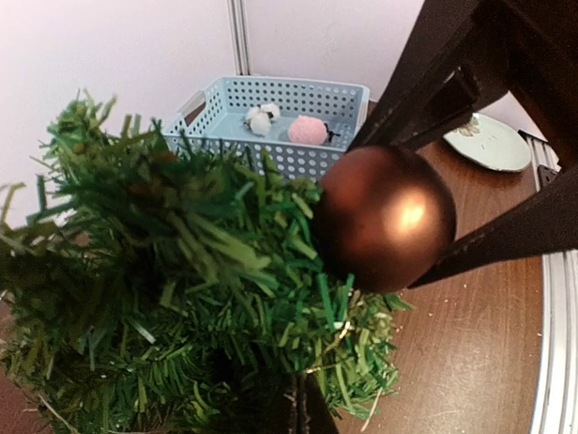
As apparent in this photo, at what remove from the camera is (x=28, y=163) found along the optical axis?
0.38 m

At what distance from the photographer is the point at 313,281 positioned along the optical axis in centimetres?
8.8

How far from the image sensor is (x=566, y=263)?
33.6 centimetres

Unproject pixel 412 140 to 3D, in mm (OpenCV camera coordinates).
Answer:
(47, -29, 112)

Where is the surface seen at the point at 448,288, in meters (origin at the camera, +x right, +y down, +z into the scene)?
(0.190, 0.085, 0.335)

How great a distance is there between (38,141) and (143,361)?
46.6 cm

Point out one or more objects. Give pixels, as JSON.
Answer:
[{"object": "needles", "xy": [157, 271]}]

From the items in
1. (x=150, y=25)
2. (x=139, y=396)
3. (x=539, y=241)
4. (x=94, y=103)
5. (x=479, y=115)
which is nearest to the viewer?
(x=539, y=241)

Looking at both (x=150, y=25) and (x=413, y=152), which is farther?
(x=150, y=25)

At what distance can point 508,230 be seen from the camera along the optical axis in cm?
6.6

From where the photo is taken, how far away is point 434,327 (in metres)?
0.30

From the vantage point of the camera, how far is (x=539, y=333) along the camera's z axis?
27.9 centimetres

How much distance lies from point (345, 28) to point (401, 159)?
26.25 inches

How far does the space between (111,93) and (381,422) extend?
62.6cm

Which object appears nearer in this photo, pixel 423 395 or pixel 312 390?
pixel 312 390

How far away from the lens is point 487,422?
0.23 meters

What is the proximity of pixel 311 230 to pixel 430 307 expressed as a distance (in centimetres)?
29.2

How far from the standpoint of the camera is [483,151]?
49.8 cm
